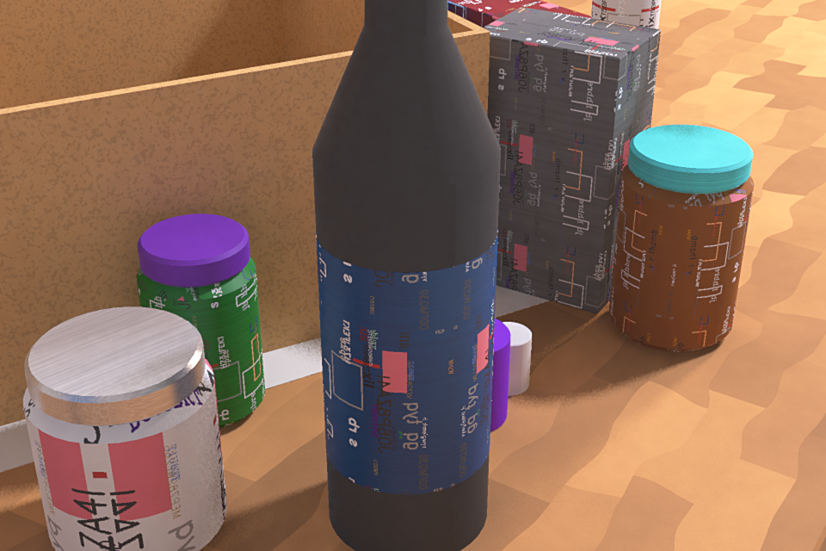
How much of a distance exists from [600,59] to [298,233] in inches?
7.61

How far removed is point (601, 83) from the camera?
25.49 inches

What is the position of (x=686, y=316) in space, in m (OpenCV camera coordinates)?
(0.155, 0.023, 0.659)

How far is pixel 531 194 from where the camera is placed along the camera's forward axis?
2.304 ft

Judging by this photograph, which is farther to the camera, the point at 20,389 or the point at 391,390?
the point at 20,389

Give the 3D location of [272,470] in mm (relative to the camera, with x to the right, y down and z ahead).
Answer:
(-71, 98, 583)

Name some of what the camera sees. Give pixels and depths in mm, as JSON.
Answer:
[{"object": "jar", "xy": [212, 298], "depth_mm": 569}]

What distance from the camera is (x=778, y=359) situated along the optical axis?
2.202 feet

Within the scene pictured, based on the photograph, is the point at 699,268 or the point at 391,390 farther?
the point at 699,268

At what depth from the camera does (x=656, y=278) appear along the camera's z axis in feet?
2.14

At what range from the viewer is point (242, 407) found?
60.8 cm

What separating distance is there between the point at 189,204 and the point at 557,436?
0.23 metres

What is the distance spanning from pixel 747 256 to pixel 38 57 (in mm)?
518

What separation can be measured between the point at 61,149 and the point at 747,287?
1.416ft

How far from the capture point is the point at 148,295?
574 millimetres

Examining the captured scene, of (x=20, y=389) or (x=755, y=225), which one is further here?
(x=755, y=225)

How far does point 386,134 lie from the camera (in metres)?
0.43

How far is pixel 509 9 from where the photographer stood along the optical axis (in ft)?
3.46
